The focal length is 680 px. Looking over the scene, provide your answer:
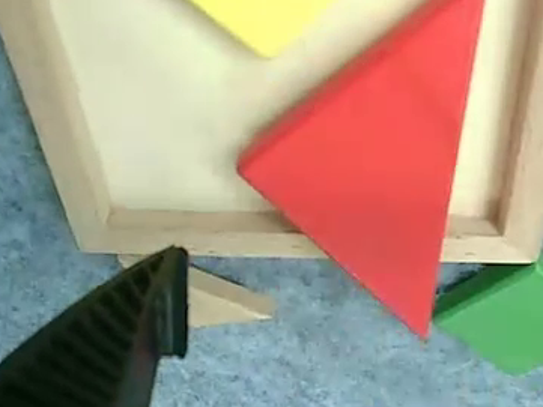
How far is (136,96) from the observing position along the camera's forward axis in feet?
0.519

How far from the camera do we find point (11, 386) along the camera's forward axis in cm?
8.9

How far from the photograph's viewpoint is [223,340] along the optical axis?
0.741 ft

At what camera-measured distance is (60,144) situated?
16.4cm

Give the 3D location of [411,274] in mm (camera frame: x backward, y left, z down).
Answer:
(-179, -36, 18)

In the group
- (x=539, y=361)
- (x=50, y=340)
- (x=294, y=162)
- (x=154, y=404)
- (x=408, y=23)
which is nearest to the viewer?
(x=50, y=340)

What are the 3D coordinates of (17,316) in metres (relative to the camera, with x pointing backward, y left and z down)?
(-0.228, 0.085, 0.038)

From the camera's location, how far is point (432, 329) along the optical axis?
21.1 cm

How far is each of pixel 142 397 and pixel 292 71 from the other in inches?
3.05

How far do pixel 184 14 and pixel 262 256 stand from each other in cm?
7.0

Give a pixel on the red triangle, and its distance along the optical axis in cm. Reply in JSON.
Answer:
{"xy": [384, 158], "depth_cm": 15.5}

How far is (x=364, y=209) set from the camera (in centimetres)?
16.6

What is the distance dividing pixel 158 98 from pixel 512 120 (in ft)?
0.263

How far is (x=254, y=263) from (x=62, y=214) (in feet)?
0.187

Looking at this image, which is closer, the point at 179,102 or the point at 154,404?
the point at 179,102

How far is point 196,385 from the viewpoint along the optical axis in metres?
0.246

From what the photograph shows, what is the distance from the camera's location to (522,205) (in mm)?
163

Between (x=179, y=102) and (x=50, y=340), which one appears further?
(x=179, y=102)
